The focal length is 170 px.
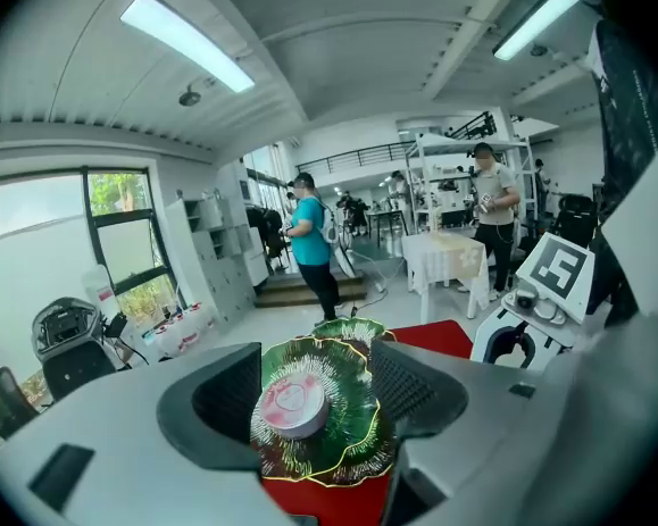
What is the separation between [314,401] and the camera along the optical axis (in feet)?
0.481

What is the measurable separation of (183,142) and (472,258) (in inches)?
158.14

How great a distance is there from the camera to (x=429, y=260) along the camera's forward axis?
140.1 centimetres

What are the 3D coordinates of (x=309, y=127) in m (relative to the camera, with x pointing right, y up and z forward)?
(-0.275, 2.107, 2.239)

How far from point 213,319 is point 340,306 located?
180.3 centimetres

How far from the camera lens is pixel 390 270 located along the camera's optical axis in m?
2.848

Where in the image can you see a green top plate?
(342, 419)

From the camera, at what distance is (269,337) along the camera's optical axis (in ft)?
6.162

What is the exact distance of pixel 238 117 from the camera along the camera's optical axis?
1.836 m

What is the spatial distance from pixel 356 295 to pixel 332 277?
0.520 meters

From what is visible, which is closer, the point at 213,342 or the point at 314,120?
the point at 213,342

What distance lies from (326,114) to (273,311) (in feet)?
10.367

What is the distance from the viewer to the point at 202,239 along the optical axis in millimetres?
1906

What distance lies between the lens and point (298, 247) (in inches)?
68.25

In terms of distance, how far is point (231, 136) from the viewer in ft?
7.415

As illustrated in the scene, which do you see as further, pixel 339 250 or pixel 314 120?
pixel 314 120

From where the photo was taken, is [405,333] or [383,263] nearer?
[405,333]

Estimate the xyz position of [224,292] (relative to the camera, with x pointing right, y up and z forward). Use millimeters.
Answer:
(-1479, -430, 2183)
